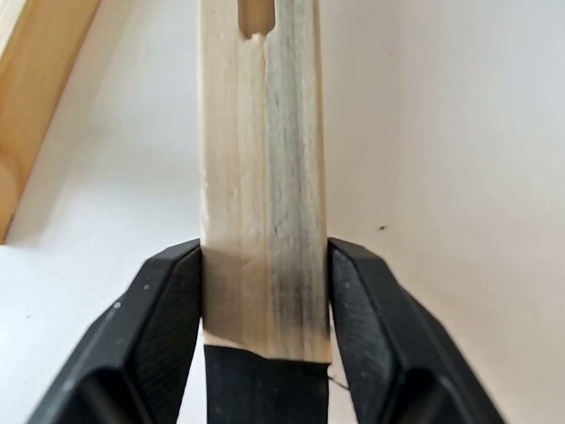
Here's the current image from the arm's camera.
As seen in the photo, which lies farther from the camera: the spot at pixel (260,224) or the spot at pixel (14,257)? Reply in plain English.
Of the two, the spot at pixel (260,224) and the spot at pixel (14,257), the farther is the spot at pixel (14,257).

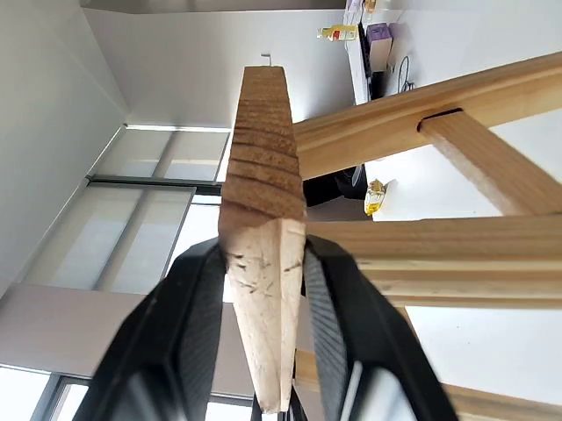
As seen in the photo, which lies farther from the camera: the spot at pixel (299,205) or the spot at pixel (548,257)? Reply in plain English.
Of the two, the spot at pixel (299,205) and the spot at pixel (548,257), the farther is the spot at pixel (548,257).

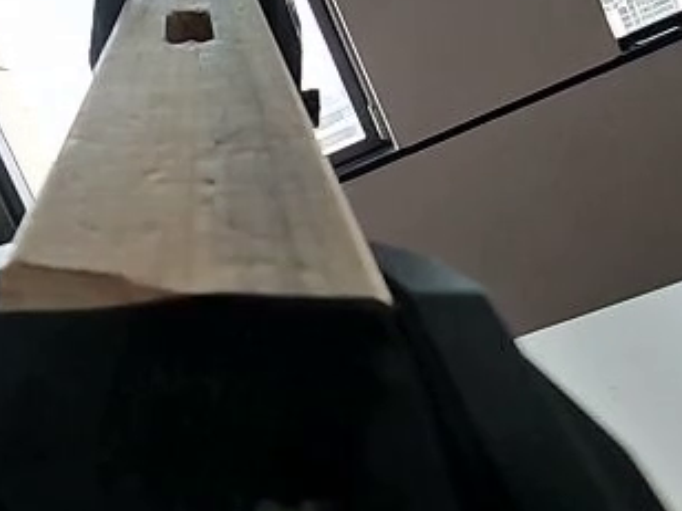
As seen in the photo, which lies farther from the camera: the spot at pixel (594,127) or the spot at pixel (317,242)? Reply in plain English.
Of the two, the spot at pixel (594,127) and the spot at pixel (317,242), the farther is the spot at pixel (594,127).

